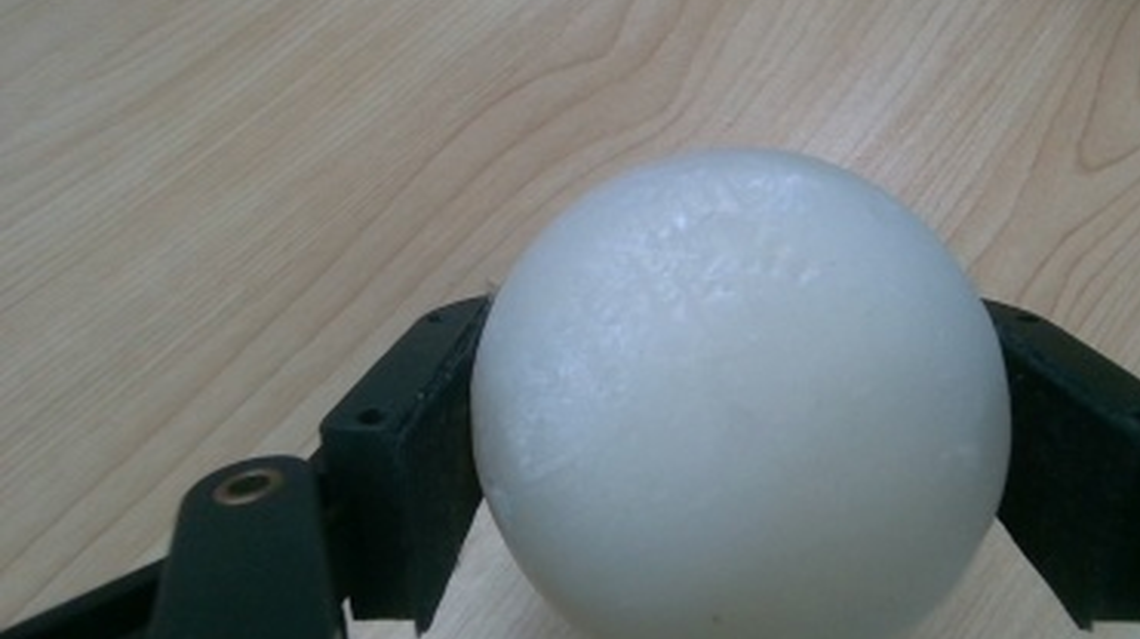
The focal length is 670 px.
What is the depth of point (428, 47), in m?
0.19
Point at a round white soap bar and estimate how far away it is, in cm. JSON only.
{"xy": [739, 400], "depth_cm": 6.8}
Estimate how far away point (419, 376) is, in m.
0.08
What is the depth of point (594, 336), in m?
0.07
